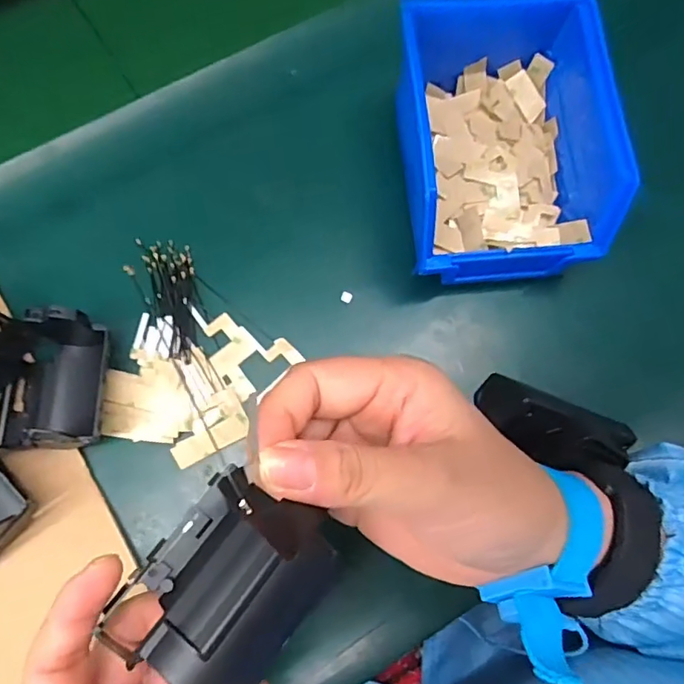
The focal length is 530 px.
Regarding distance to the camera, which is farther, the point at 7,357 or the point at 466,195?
the point at 466,195

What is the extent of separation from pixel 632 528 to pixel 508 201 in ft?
0.659

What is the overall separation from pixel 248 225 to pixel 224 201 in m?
0.021

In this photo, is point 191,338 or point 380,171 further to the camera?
point 380,171

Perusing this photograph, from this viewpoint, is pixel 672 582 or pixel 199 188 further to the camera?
pixel 199 188

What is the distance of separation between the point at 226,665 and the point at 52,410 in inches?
7.06

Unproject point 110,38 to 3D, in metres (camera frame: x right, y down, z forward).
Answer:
(-0.175, -0.227, 0.407)

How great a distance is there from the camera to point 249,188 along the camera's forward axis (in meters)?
0.341

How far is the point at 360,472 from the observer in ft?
0.508

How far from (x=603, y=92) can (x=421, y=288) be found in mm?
137

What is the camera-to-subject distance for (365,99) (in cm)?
36.4

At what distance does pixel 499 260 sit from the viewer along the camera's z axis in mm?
306

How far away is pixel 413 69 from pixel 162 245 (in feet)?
0.555

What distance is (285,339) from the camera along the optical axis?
0.315m

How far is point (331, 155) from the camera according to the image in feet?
1.160

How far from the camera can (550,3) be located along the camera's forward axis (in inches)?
12.73

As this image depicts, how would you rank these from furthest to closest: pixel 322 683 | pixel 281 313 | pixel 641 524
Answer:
1. pixel 281 313
2. pixel 322 683
3. pixel 641 524

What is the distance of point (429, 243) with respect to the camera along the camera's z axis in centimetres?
29.0

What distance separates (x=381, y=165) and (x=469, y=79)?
0.239 feet

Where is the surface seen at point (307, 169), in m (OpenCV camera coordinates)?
(-0.023, -0.110, 0.350)

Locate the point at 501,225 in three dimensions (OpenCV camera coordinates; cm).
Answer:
(9.3, -6.8, 32.5)

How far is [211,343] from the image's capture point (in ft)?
1.014

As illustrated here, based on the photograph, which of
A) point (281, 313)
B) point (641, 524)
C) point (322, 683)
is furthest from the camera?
point (281, 313)
